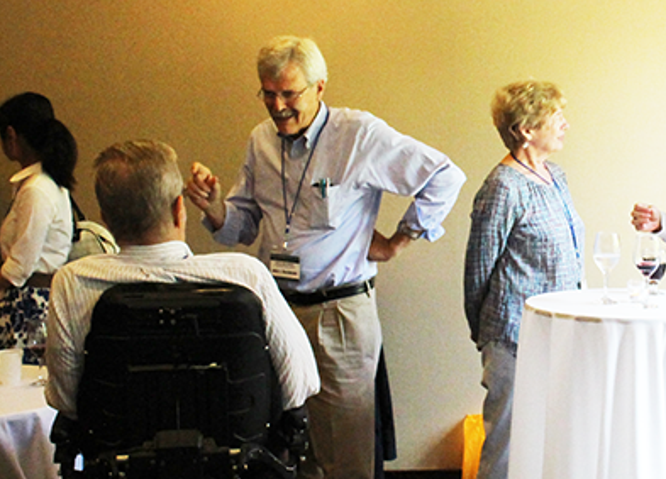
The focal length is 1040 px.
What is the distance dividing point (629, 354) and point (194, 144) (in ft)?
8.44

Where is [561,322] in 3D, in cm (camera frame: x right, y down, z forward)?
(64, 23, 288)

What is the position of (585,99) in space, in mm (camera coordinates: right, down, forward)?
(1123, -627, 4573)

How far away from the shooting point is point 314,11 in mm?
4673

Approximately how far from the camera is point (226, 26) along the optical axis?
4.72 meters

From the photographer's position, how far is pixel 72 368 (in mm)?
2465

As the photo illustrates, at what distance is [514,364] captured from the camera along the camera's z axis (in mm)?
3748

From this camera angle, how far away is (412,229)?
362 cm

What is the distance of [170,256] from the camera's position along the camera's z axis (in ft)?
8.10

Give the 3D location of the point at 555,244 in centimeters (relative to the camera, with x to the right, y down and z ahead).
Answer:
(80, 2, 371)

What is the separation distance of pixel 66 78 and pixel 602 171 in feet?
7.97

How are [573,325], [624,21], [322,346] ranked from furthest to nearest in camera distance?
[624,21]
[322,346]
[573,325]

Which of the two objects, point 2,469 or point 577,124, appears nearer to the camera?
point 2,469

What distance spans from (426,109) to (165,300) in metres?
2.56

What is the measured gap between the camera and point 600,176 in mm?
4594

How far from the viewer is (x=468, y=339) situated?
467 cm

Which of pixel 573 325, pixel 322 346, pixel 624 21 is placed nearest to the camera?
pixel 573 325

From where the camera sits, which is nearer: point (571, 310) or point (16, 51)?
point (571, 310)

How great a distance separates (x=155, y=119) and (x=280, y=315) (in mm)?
2487

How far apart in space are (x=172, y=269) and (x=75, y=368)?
316 millimetres

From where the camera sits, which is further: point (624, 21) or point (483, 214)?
point (624, 21)

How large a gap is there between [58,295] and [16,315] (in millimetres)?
1664

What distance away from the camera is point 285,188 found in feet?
11.4
